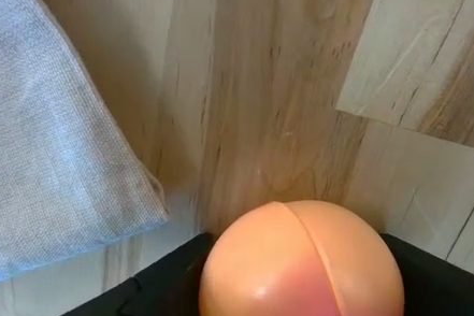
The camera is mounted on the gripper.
What distance is the folded pale pink cloth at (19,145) from the camera at (cm)? Answer in JSON.
Answer: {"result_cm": 8.9}
What distance is the pink-orange toy peach from the camera at (cm)? Answer in JSON.
Answer: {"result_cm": 7.4}
Looking through the gripper camera, what's the vertical distance between the gripper's aim line and the folded pale pink cloth (cm)? Answer in JSON. Use signs: + is up.
Answer: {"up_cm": 3.6}
Which side of the fingers is the pink-orange toy peach on, and how far over (cm)? Answer in JSON. Positive means right.
Answer: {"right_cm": -0.3}
Does reaching the folded pale pink cloth mean moving the hand left or right? Answer in JSON.
Answer: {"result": "left"}
